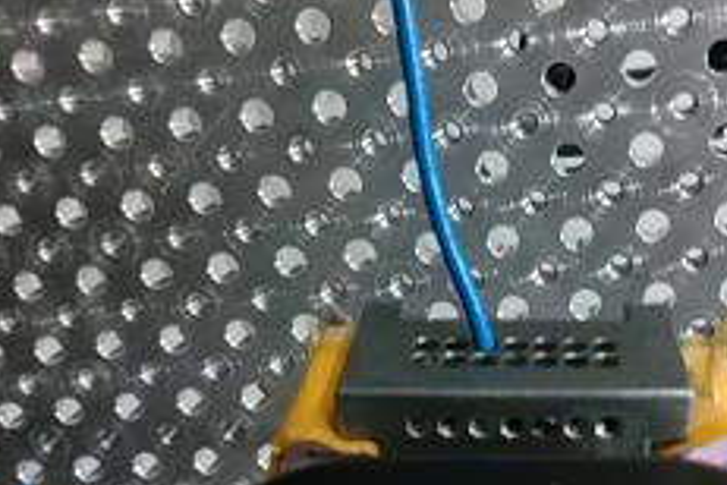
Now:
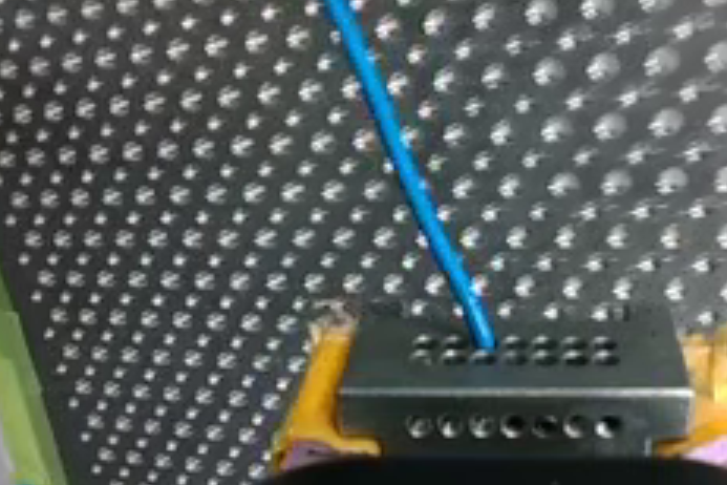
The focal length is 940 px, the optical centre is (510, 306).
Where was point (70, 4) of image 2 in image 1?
out of view
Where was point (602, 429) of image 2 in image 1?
moved
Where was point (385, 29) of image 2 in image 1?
out of view
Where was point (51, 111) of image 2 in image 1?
out of view
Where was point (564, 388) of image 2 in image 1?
moved
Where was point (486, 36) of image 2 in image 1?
out of view
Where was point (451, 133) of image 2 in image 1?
out of view
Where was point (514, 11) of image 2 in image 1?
out of view
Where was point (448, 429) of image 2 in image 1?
moved
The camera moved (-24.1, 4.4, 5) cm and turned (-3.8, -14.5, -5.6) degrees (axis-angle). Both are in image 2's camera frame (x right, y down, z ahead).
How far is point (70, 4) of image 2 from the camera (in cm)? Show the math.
Same point in image 1: out of view, so can't triangulate
Depth by eye ≈ 39.6 cm
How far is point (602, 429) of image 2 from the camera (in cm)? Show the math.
Same point in image 1: it moved, so can't triangulate
Depth by eye ≈ 11.9 cm
